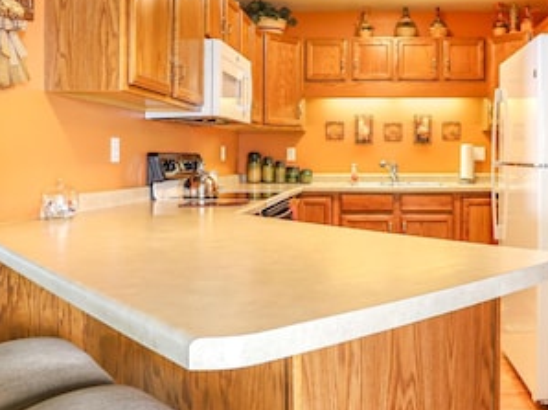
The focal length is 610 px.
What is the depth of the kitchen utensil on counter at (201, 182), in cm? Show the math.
Opposite edges: (200, 161), (200, 198)
Physical span: about 19.9 cm
Span in pixels = 198 - 161 = 37 px
Depth = focal length * physical span / span in pixels = 610 * 19.9 / 37 = 328.1 cm
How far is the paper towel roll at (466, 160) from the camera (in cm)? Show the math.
Opposite edges: (467, 143), (466, 182)
Physical span: about 31.6 cm
Span in pixels = sqrt((467 - 466)^2 + (182 - 143)^2) = 39 px
Depth = focal length * physical span / span in pixels = 610 * 31.6 / 39 = 494.3 cm
